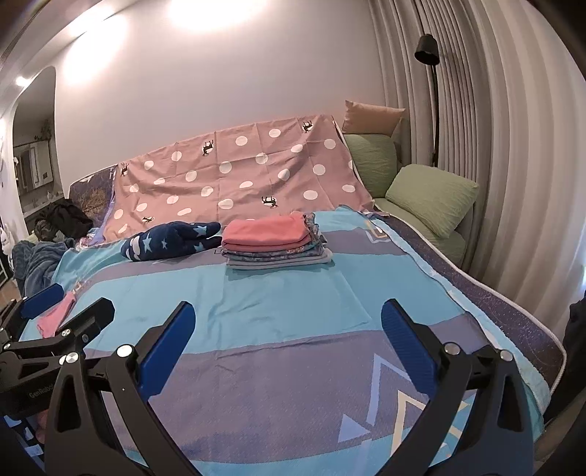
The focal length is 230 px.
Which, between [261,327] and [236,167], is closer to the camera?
[261,327]

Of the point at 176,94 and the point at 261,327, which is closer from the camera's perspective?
the point at 261,327

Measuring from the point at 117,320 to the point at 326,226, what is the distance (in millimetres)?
639

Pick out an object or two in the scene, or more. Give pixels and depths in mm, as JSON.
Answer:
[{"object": "dark blue star-print garment", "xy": [170, 240], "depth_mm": 530}]

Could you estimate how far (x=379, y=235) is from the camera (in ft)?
2.165

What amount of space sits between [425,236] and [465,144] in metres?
0.552

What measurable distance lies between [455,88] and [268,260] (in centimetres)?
120.0

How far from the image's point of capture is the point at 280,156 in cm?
117.8

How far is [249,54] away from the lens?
3.631ft

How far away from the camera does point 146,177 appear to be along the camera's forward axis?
43.87 inches

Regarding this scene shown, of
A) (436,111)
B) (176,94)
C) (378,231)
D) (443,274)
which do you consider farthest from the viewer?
(176,94)

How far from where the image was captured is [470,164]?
2.567 ft

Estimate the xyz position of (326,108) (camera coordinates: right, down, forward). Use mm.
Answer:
(241, -861, 1303)

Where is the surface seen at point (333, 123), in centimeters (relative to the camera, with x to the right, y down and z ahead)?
(26.5, -71.6, 125.4)

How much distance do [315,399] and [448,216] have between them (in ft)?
2.832

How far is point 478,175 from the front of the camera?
2.453ft

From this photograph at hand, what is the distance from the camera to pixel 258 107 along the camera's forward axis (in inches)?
48.92

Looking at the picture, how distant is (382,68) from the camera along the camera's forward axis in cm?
121.2
